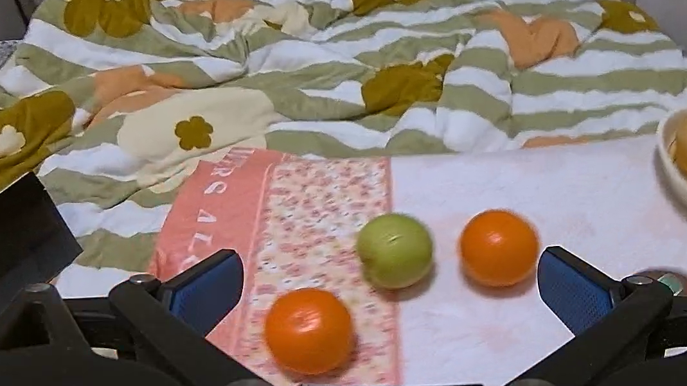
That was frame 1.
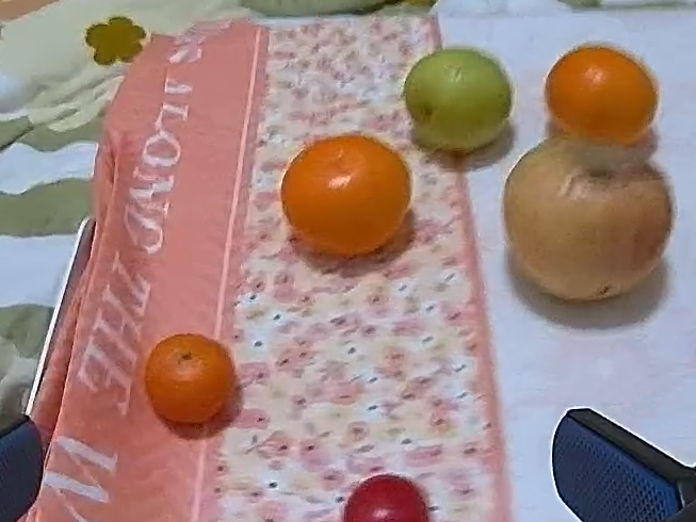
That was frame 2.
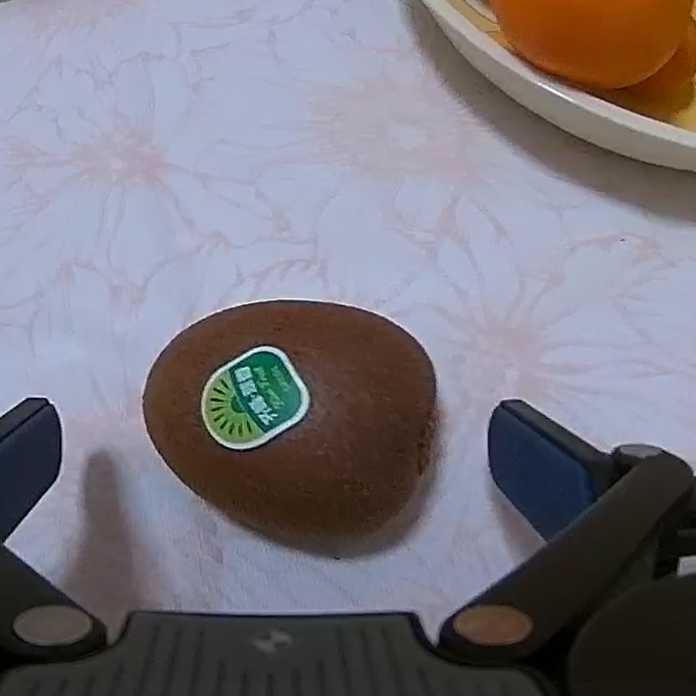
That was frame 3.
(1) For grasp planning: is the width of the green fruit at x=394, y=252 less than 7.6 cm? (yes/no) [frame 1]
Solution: Yes
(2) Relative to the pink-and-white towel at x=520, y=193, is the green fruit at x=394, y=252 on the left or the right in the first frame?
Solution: left
